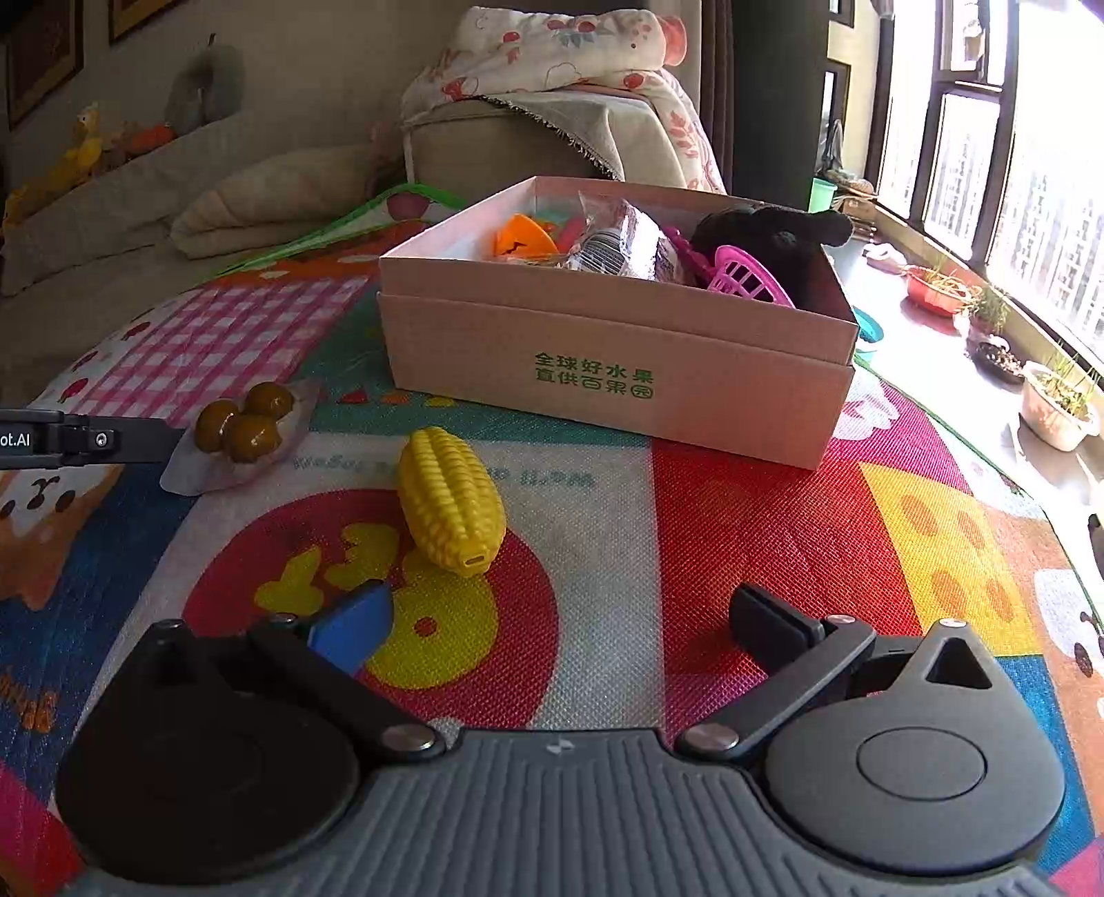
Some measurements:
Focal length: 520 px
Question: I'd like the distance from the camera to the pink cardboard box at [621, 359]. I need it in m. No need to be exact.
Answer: Maybe 0.19 m.

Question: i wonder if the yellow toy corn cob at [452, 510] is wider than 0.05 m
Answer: No

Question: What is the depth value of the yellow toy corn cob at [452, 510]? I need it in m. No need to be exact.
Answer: It's about 0.15 m away.

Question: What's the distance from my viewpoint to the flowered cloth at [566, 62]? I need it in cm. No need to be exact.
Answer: 42 cm or so.

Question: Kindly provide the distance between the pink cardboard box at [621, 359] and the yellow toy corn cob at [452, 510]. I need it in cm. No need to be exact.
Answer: I'd say 9 cm.

